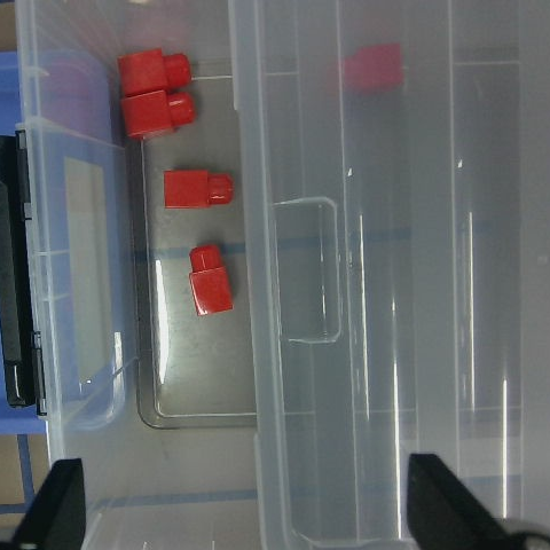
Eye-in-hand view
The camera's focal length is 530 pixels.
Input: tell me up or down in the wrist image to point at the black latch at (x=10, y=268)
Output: up
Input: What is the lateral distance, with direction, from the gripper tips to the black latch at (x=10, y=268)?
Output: 13.5cm to the left
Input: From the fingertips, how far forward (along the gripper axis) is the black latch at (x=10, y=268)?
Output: 18.2cm
